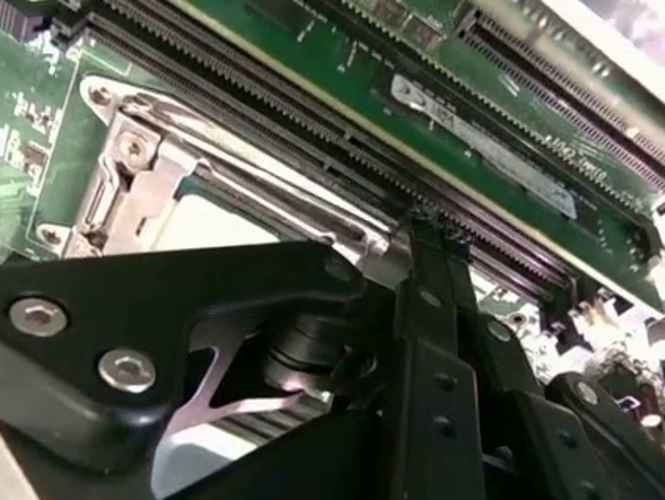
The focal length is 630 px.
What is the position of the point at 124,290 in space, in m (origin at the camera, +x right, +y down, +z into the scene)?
(-0.028, 0.005, 0.086)

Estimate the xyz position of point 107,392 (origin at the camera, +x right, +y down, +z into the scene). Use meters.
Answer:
(-0.025, 0.016, 0.069)

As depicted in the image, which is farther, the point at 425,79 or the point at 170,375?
the point at 425,79

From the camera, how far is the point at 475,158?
0.12 m

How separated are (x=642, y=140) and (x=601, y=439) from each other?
0.06m

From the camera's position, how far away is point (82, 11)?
134mm

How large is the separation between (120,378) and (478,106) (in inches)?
3.79

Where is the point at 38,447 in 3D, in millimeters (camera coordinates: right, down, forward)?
(-33, 22, 72)

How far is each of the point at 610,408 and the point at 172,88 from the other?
0.12 metres

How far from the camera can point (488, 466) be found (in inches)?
3.39

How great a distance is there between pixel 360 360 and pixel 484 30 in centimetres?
6.7

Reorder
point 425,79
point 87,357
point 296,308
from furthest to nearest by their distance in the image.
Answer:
point 425,79 → point 296,308 → point 87,357

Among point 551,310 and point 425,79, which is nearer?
point 425,79

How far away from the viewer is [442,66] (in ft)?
0.44

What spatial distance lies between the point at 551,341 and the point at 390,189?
2.82 inches

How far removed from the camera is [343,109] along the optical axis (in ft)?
0.36

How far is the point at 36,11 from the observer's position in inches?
5.04

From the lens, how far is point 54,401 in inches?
2.70

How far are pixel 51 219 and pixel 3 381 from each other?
5.00 inches

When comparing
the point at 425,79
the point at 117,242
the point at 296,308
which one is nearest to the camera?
the point at 296,308

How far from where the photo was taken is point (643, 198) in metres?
0.14

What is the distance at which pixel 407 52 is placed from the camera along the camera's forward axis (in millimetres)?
131

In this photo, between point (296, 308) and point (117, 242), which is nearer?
point (296, 308)
